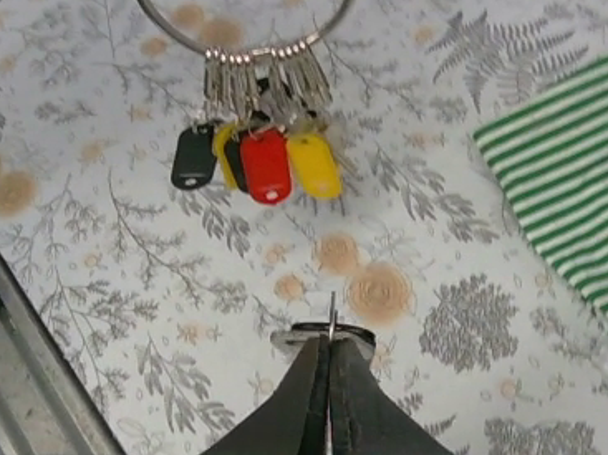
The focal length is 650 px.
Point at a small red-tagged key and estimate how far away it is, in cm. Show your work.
Position in the image: (265, 159)
Edges: (260, 131), (271, 204)
Apparent size = sqrt((271 - 260)**2 + (204 - 131)**2) = 74 px
True size ~ 3.8 cm
Distance = focal length * true size / apparent size = 650 * 3.8 / 74 = 33.4 cm
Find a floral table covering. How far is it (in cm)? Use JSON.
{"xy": [52, 96], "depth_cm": 52.2}
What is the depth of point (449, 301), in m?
0.400
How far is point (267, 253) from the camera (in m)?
0.432
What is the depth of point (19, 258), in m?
0.461
